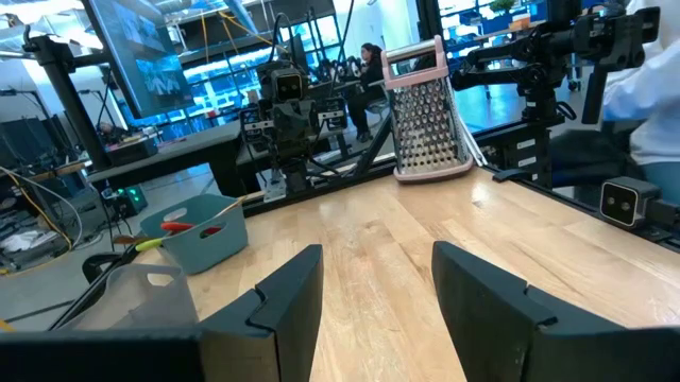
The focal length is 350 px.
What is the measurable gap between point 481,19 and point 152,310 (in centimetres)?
440.3

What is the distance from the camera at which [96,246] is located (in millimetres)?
3608

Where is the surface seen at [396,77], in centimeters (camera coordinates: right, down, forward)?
(10.1, -21.8, 64.1)

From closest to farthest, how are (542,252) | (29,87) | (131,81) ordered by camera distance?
(542,252) → (131,81) → (29,87)

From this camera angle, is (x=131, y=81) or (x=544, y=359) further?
(x=131, y=81)

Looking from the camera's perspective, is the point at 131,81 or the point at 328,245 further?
the point at 131,81

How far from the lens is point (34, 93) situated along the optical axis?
168.08 inches

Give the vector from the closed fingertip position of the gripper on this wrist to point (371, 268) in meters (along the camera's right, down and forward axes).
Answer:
(0.027, 0.078, 0.341)

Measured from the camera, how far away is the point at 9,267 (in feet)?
11.642

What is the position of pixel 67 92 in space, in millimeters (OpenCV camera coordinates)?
(-806, -299, 995)

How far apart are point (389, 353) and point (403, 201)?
34.4cm

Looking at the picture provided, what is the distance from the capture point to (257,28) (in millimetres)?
4086

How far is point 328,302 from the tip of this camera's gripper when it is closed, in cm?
32.0

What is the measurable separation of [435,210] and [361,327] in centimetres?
26.6

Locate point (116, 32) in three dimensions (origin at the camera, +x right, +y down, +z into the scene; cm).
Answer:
(-62.5, -44.9, 93.9)

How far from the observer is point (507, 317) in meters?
0.065

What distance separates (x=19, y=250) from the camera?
356.9 centimetres

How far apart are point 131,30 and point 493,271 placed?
129.1cm

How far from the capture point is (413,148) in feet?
2.224

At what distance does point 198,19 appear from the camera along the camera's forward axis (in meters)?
3.917

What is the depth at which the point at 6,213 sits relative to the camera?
3.675 meters

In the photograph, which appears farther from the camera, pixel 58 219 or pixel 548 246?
pixel 58 219

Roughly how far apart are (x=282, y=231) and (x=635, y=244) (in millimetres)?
506

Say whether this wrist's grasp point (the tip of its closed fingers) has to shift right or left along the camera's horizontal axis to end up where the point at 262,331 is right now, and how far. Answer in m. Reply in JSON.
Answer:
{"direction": "left", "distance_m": 0.023}

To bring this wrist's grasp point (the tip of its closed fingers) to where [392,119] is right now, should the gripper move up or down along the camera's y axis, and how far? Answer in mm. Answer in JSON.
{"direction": "up", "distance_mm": 171}

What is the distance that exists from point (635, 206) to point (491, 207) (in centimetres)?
18.3

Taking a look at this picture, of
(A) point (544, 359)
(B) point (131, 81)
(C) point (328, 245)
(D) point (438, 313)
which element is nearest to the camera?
(A) point (544, 359)
